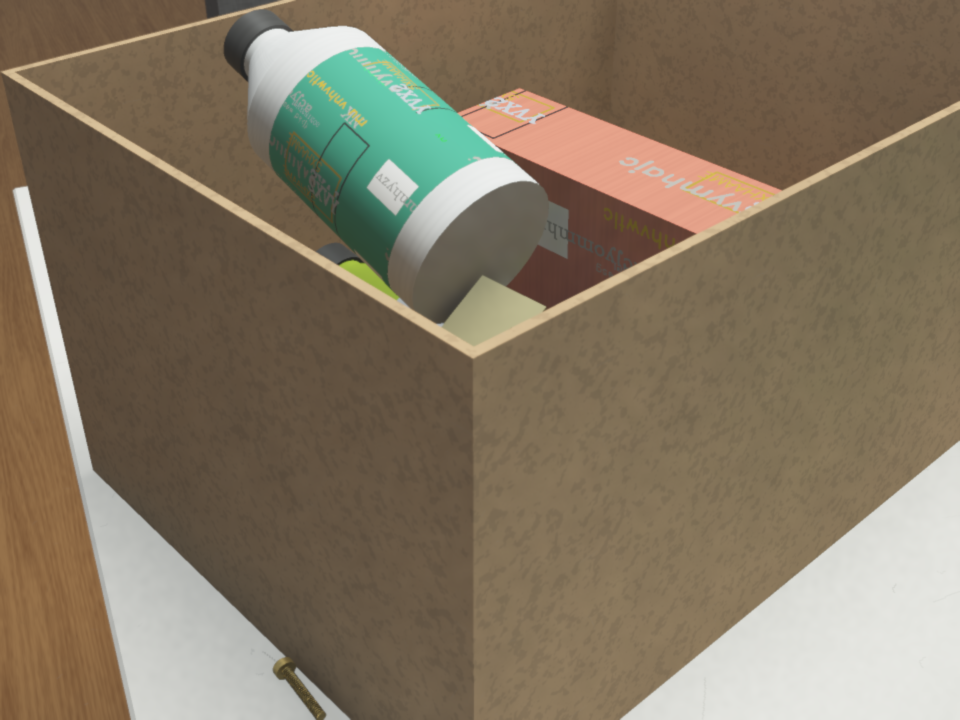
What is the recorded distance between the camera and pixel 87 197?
495mm

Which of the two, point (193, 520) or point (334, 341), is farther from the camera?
point (193, 520)

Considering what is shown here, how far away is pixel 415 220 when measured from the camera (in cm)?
43.7

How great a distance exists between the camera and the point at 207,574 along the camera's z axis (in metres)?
0.564

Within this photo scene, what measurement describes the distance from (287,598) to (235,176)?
0.230m

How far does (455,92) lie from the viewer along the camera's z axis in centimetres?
69.8

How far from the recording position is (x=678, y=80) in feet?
2.463

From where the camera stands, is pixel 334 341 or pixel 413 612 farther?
pixel 413 612

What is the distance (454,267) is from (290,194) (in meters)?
0.219

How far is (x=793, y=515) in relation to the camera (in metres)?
0.538

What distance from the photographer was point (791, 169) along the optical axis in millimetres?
713

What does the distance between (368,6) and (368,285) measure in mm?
312

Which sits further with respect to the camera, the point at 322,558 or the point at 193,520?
the point at 193,520

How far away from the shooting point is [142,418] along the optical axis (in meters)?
0.548

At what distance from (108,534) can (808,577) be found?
34.3 centimetres

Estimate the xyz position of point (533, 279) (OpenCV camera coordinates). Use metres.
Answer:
(0.028, -0.042, 0.625)

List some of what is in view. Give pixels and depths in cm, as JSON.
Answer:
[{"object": "bolt", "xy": [296, 684], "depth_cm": 50.7}]

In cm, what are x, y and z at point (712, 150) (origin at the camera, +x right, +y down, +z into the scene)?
(14.6, -13.2, 75.2)
